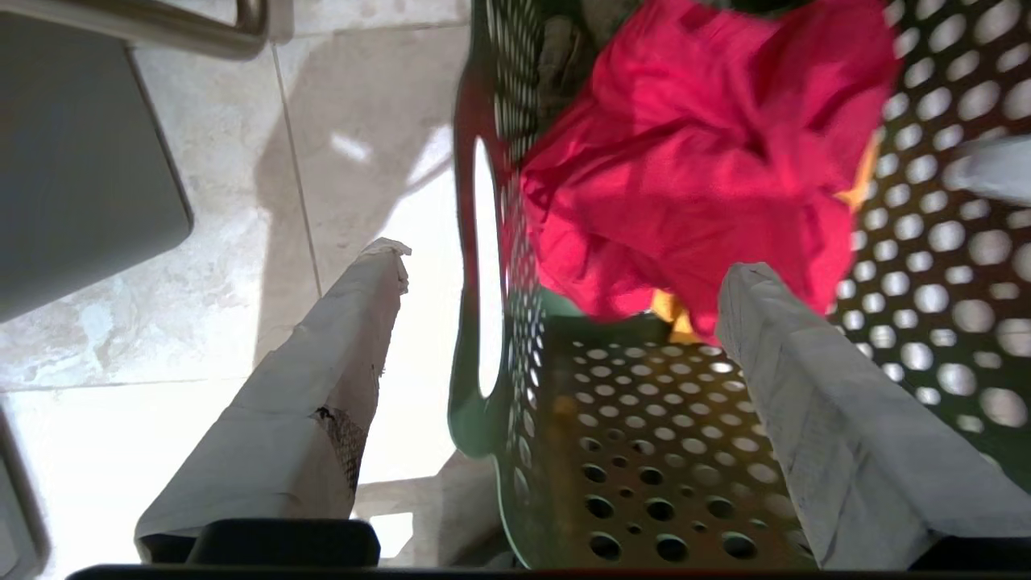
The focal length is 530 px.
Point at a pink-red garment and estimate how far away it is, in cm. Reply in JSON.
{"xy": [689, 167], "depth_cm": 31.3}
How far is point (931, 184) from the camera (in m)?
0.310
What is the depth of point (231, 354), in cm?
61.8
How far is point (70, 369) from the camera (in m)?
0.610
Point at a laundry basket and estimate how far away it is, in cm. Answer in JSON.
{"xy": [614, 424], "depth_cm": 39.2}
